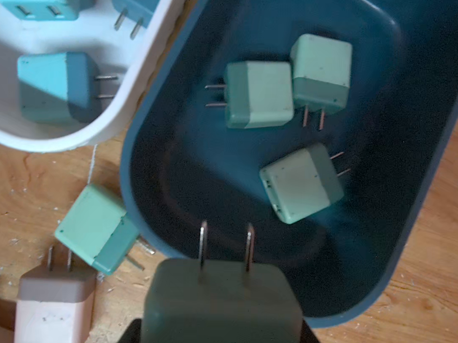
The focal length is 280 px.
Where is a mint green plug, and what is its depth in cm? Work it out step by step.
Location: (301, 181)
Edge pixels: (289, 155), (315, 212)
Apparent size = sqrt((315 - 289)^2 + (212 - 155)^2) = 63 px
True size: about 4.1 cm
Distance from the camera = focal length * true size / apparent size = 280 * 4.1 / 63 = 18.2 cm
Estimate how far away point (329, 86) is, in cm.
20.1
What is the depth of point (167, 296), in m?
0.070
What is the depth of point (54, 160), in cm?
21.2
